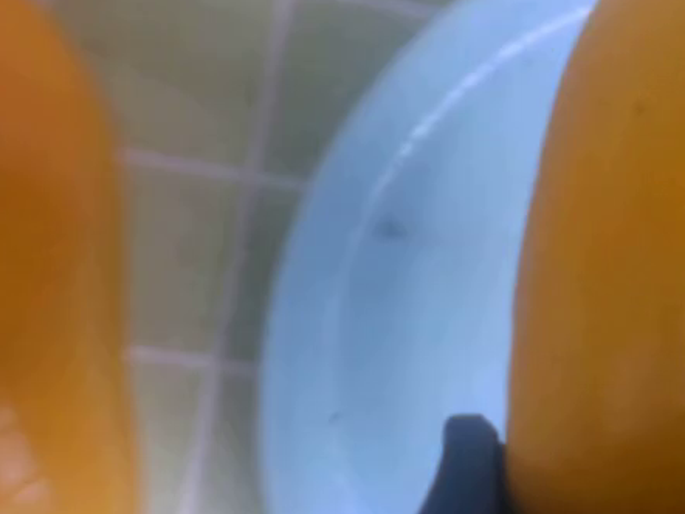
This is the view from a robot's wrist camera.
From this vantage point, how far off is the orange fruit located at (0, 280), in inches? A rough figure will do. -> It's about 5 inches away.
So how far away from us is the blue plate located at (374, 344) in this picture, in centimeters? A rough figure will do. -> The camera is 19 centimeters from the blue plate located at (374, 344).
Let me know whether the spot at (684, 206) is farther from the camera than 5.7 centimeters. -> yes
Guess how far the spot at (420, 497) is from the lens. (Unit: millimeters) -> Estimated at 194 millimeters.
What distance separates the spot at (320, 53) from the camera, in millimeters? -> Roughly 198 millimeters from the viewpoint.
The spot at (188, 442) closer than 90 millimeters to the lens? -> no
